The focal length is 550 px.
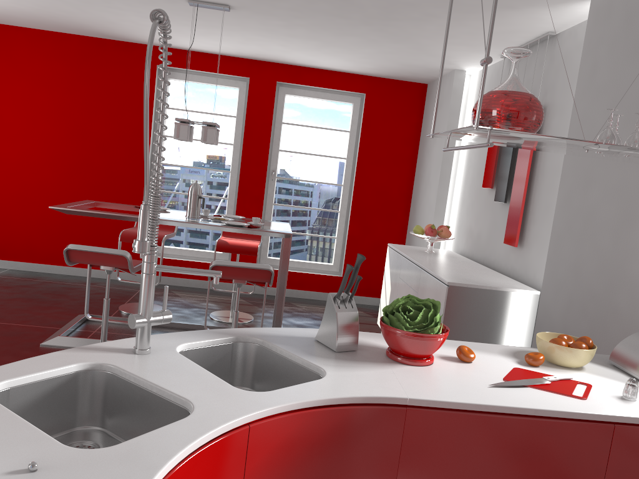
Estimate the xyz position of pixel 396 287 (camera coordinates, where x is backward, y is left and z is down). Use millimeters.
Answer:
(-4730, -659, 413)

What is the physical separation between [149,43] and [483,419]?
50.9 inches

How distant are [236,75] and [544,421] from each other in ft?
17.4

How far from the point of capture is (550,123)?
3.78 m

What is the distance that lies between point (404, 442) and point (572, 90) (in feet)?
9.46

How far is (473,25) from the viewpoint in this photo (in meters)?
3.87

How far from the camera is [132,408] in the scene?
142 cm

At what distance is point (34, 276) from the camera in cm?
592

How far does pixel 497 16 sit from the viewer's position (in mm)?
3608

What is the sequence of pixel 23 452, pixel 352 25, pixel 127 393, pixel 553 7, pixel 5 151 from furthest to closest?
pixel 5 151
pixel 352 25
pixel 553 7
pixel 127 393
pixel 23 452

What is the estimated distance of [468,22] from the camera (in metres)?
3.81

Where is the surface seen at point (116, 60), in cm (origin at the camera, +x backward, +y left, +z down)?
(-594, 218, -192)

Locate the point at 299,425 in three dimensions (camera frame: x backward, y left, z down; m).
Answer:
(-1.40, 0.05, 0.47)

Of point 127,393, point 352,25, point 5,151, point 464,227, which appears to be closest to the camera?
point 127,393

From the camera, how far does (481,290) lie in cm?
348

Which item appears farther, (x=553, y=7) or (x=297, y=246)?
(x=297, y=246)

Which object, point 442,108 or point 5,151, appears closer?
point 442,108

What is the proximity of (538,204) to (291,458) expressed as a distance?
9.81 ft

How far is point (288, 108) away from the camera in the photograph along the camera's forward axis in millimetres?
6281

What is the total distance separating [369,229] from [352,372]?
4818 millimetres

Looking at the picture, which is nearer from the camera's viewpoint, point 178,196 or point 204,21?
point 204,21

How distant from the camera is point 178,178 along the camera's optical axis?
6.27 meters

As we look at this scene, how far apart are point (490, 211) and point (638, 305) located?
7.54 ft
